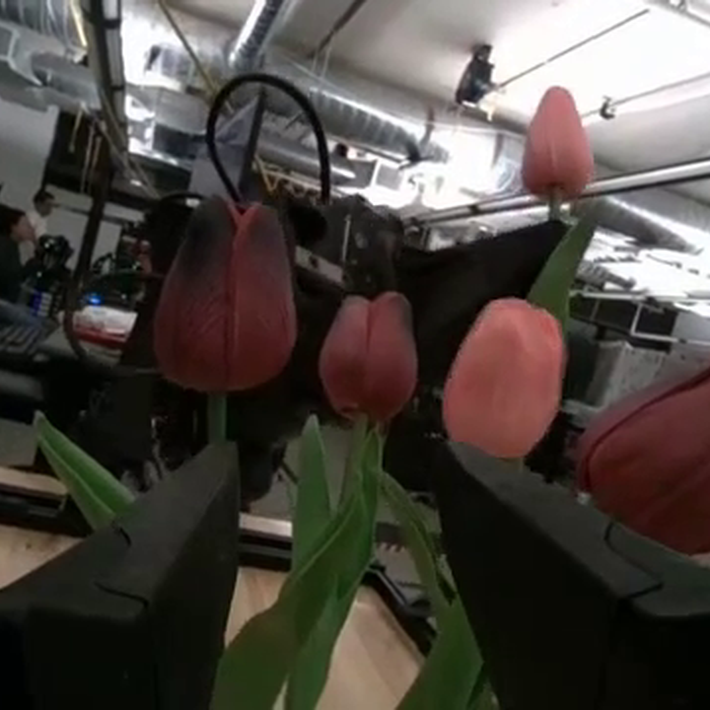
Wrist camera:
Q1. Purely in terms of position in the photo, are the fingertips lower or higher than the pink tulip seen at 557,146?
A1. lower

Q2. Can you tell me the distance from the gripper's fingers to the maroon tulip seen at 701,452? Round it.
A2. about 0.06m

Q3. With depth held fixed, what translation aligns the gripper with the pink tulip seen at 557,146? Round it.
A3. right 0.11m, up 0.04m

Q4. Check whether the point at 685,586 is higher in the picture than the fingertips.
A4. no

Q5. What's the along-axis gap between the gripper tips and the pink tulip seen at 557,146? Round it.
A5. about 0.19m

